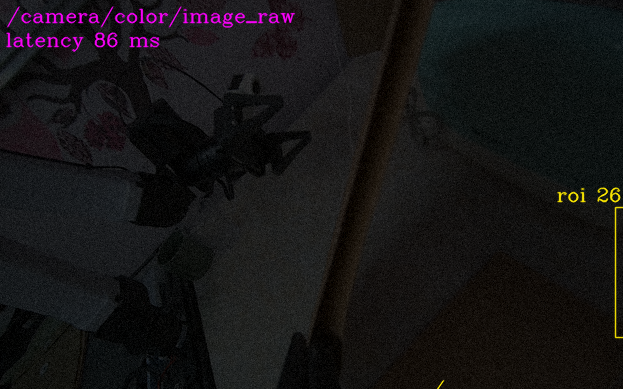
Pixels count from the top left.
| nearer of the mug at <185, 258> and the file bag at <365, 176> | file bag |
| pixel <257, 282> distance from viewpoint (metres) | 0.460 |
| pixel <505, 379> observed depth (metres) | 0.235 |
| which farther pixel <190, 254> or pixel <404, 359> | pixel <190, 254> |
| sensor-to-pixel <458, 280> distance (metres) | 0.299 |
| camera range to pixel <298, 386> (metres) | 0.067 |
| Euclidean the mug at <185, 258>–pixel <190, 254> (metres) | 0.011 |
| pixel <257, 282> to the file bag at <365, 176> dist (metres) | 0.419 |
